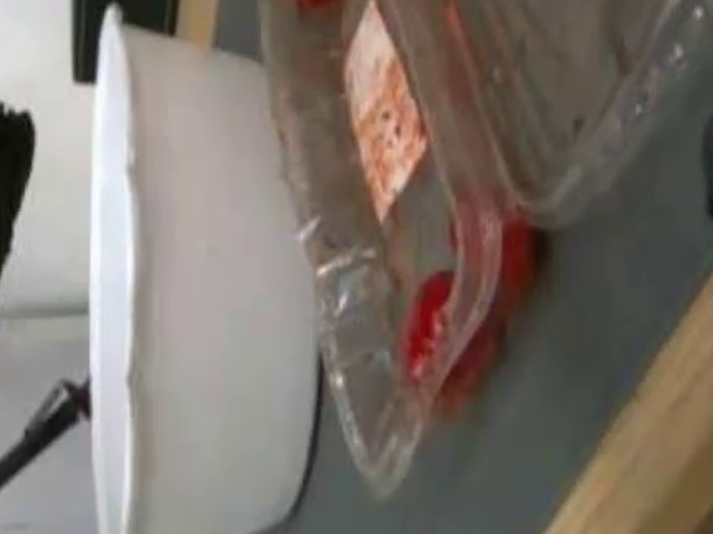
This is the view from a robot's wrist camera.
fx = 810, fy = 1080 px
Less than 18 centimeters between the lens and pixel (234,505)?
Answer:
No
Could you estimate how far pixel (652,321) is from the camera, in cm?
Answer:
19.4
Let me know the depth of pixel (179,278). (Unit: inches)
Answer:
13.3
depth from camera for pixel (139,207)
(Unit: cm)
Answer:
33.3
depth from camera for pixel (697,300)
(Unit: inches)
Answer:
7.2
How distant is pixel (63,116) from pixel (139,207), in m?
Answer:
0.666
